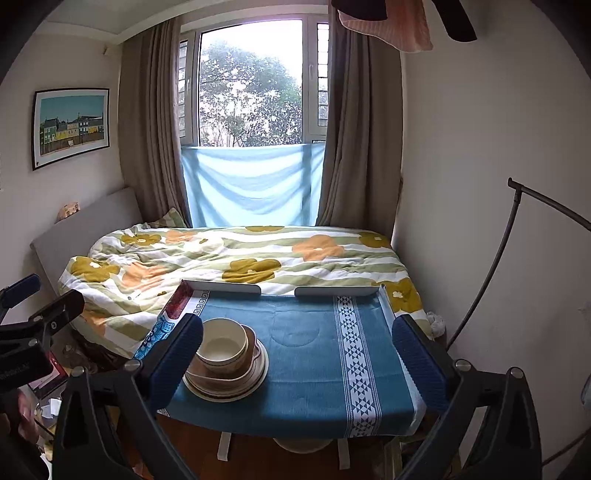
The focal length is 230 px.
**Question:** Need depth of the spot at x=353, y=219 from the camera. [inches]
**Answer:** 64

**Question:** The spot at x=323, y=280 and the spot at x=202, y=181: which is further from the camera?
**Answer:** spot at x=202, y=181

**Question:** The spot at x=353, y=219 from the spot at x=202, y=181, distance? [inches]
**Answer:** 49

**Question:** Tell me the distance from the viewpoint to the spot at x=346, y=290. [inches]
**Answer:** 26

